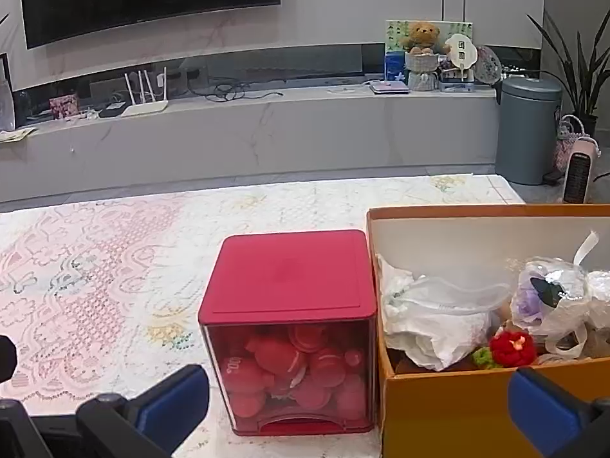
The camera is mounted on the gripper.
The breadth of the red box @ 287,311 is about 0.111 m.
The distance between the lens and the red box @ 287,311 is 0.297 m.
